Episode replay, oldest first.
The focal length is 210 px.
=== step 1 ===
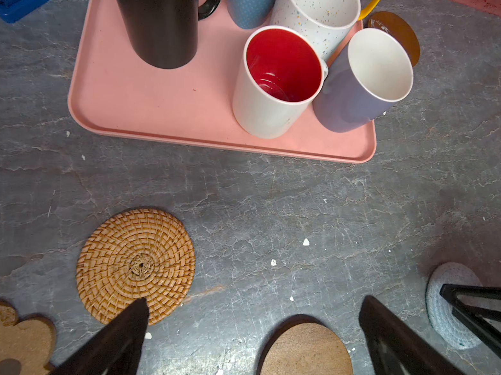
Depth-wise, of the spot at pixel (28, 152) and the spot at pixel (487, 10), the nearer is the spot at pixel (28, 152).
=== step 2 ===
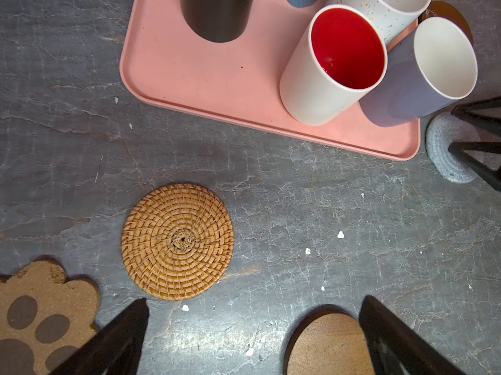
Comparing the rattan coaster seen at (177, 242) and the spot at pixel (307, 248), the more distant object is the spot at pixel (307, 248).
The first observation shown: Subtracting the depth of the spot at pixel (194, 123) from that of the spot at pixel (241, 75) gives -5 centimetres.
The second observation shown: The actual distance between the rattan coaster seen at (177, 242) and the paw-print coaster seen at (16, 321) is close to 14 centimetres.
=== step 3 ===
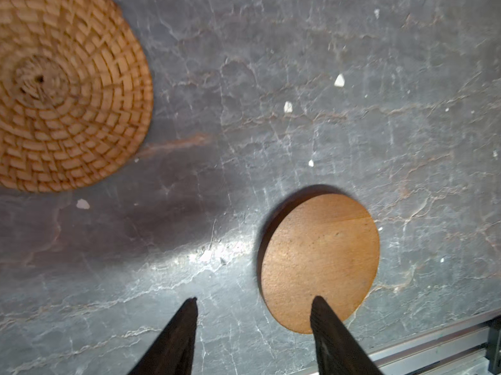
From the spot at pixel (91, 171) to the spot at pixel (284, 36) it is 15 centimetres.
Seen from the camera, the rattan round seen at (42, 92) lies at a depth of 11 centimetres.
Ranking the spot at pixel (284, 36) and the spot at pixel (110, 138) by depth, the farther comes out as the spot at pixel (284, 36).
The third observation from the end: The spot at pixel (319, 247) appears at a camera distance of 27 centimetres.
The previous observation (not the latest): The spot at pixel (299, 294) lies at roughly 25 centimetres from the camera.
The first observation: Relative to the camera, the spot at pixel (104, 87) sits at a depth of 25 centimetres.
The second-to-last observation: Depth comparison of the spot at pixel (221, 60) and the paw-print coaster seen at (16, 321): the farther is the spot at pixel (221, 60).
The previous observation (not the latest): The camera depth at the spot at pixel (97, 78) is 23 centimetres.
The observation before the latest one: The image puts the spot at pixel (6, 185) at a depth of 20 centimetres.
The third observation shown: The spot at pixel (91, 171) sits 12 centimetres from the camera.
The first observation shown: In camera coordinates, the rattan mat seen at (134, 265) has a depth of 22 centimetres.
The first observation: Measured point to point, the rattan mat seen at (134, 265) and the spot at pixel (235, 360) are 14 centimetres apart.
